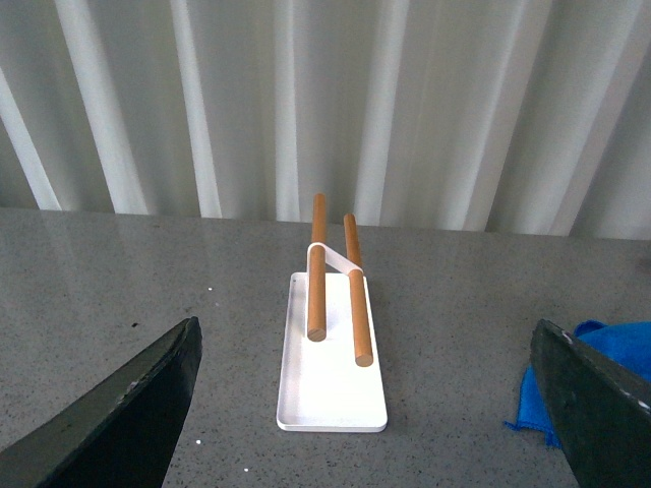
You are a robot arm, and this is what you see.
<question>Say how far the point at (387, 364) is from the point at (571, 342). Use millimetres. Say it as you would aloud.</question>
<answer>three hundred eighty-four millimetres</answer>
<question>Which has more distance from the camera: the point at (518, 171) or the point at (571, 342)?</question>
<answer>the point at (518, 171)</answer>
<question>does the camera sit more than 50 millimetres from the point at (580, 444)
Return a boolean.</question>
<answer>true</answer>
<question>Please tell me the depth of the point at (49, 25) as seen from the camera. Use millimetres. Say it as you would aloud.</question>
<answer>six hundred one millimetres</answer>
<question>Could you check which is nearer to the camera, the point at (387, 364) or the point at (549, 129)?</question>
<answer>the point at (387, 364)</answer>
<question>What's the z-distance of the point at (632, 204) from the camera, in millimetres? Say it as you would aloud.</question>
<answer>seven hundred thirty-four millimetres</answer>
